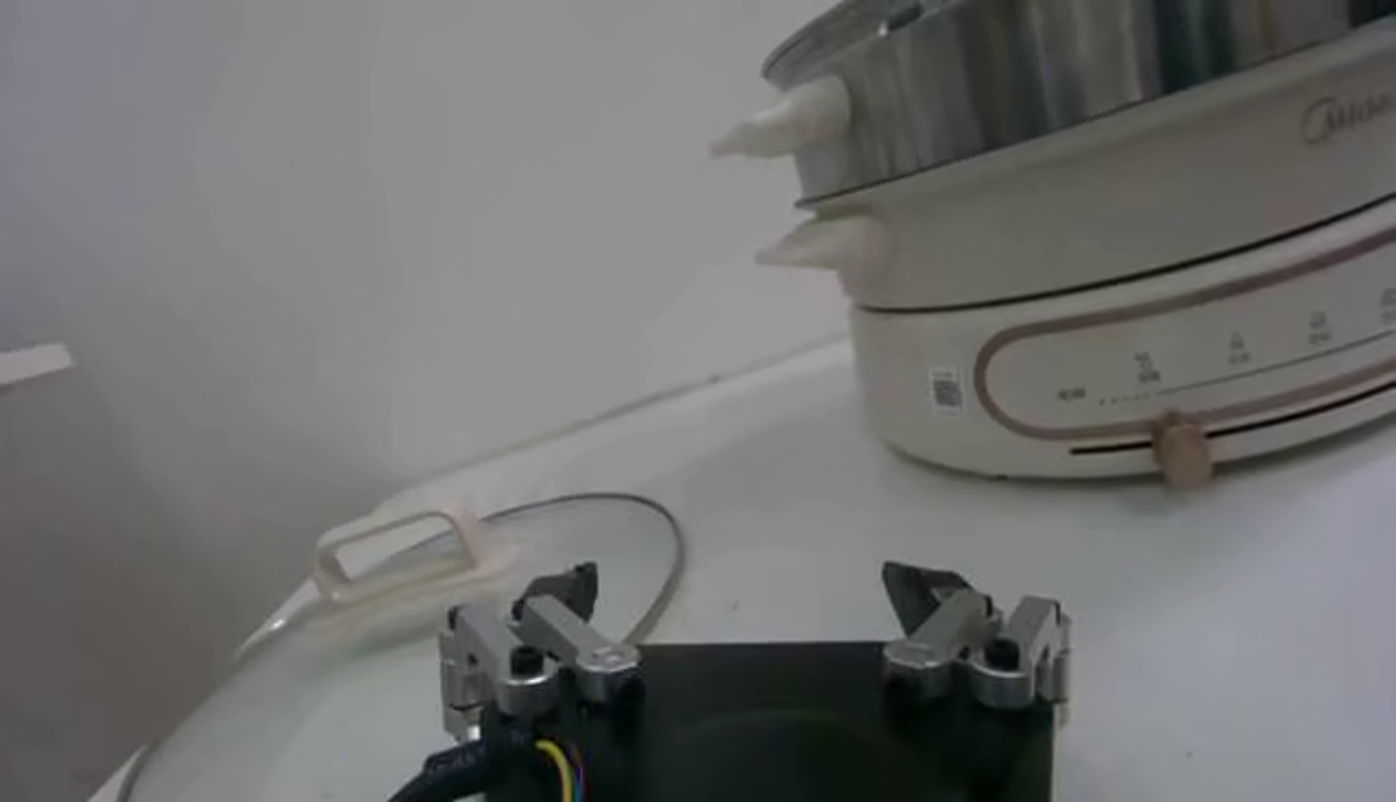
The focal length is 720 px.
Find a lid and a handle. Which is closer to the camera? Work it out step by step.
Lid: at (317, 728), depth ≈ 33.1 cm
Handle: at (487, 554), depth ≈ 38.1 cm
Compare the depths: 33.1 < 38.1
Closer: lid
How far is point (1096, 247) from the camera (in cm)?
26.1
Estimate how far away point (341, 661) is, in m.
0.391
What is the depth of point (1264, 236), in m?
0.245
